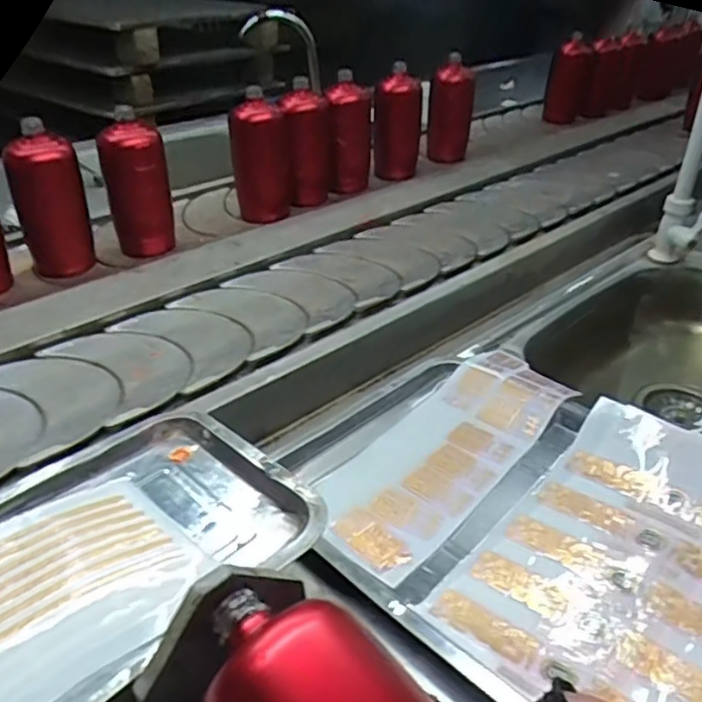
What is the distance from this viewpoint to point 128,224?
88.6 centimetres

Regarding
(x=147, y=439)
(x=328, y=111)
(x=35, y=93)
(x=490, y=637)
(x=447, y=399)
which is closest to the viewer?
(x=490, y=637)

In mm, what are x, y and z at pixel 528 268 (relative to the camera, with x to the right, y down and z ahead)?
(250, -116, 906)

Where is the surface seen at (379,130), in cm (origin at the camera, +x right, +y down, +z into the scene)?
(5.1, -40.3, 117.3)

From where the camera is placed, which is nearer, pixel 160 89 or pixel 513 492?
pixel 513 492

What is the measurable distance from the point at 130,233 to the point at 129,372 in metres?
0.313

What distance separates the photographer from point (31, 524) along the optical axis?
45.3 cm

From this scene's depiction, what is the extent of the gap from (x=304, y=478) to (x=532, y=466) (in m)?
0.199

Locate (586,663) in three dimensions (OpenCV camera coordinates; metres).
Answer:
(0.146, 0.194, 0.399)

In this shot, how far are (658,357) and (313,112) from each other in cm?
62.6

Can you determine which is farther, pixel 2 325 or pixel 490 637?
pixel 2 325

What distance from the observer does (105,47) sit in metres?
1.653

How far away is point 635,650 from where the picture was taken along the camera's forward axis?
1.332 ft

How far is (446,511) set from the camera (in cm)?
51.6

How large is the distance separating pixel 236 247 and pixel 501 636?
2.053ft

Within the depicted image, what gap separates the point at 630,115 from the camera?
149.8cm

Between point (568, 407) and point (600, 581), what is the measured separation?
0.625 feet

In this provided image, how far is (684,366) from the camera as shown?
34.18 inches

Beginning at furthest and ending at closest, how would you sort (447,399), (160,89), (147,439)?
1. (160,89)
2. (447,399)
3. (147,439)

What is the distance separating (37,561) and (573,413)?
1.506 ft

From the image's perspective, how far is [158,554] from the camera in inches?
16.50

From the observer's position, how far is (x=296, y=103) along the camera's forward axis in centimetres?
101.1

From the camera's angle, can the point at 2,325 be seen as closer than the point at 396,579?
No
